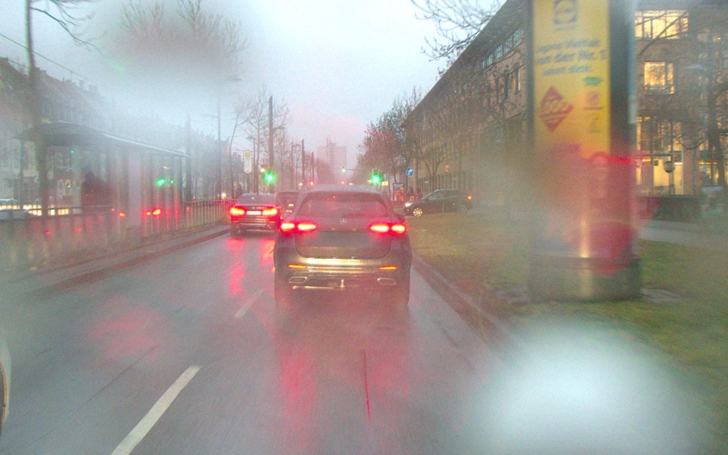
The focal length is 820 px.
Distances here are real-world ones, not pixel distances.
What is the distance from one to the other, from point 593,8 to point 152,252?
466 inches

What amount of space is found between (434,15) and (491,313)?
11169mm

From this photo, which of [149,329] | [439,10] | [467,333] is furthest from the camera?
[439,10]

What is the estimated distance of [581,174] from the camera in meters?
10.8

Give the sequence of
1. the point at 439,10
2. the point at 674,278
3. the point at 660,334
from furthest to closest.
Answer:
the point at 439,10, the point at 674,278, the point at 660,334

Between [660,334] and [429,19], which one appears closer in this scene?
[660,334]

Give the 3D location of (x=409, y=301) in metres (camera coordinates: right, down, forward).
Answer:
(0.57, 0.88, 10.25)

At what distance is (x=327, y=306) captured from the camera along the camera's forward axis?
33.8 ft

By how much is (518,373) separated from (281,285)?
153 inches

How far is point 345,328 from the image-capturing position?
10119 millimetres

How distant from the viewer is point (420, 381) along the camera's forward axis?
10.0 m

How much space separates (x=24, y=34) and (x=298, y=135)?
26.5ft

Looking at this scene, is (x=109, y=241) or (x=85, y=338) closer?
(x=85, y=338)

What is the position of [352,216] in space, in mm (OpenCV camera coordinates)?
(-147, -130, 10328)

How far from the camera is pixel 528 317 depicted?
923 cm

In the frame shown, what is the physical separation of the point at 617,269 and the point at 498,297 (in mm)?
1576

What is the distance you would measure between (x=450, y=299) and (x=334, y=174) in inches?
82.0

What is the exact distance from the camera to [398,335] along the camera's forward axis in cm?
1017

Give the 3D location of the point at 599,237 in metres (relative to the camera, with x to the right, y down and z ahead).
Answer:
(3.07, 0.13, 10.70)

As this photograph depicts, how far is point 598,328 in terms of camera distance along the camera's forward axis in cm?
825

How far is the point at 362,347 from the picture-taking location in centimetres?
1027

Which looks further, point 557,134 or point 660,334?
point 557,134

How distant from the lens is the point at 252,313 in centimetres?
1026
